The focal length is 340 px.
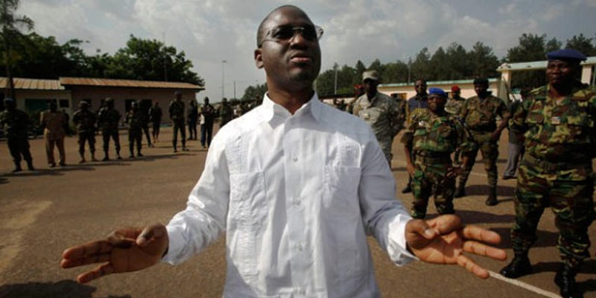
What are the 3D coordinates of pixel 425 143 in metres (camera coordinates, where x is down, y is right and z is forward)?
(-0.08, 1.72, 4.61)

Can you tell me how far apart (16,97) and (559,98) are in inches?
1244

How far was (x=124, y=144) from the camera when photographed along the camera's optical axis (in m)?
15.9

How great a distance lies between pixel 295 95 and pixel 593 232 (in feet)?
17.3

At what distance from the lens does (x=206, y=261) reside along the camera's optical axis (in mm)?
3975

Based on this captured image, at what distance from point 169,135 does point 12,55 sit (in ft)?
53.4

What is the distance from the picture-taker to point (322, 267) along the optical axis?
1482 millimetres

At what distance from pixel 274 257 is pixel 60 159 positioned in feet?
36.4

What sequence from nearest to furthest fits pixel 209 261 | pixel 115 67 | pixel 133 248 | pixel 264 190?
1. pixel 133 248
2. pixel 264 190
3. pixel 209 261
4. pixel 115 67

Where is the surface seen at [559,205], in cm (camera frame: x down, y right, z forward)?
(54, 250, 327)

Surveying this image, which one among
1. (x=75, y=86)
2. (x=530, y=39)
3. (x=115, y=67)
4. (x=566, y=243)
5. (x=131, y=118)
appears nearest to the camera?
(x=566, y=243)

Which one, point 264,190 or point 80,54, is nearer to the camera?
point 264,190

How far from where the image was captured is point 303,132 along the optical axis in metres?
1.60

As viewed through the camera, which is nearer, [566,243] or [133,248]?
[133,248]

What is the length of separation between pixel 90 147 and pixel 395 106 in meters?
9.84

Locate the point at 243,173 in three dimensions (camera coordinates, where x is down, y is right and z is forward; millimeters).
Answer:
(116, -251, 1589)

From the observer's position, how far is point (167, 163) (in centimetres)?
1052

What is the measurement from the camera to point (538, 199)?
11.2 ft

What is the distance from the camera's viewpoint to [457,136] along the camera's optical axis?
464 cm

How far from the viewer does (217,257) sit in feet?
13.4

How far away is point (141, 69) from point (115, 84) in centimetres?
1522

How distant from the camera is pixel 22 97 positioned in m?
25.1
